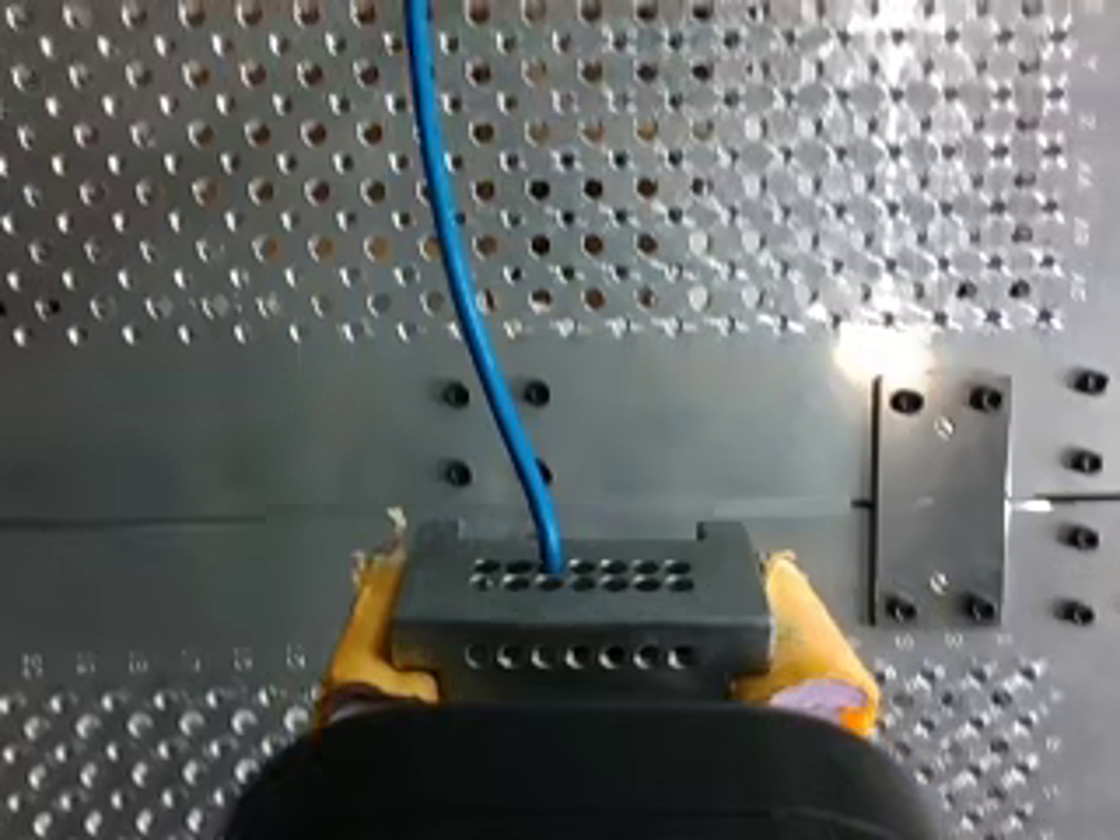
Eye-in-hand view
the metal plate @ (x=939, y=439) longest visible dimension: 3.9 in
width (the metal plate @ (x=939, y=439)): 1.9 in
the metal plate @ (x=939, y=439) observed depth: 15.8 in
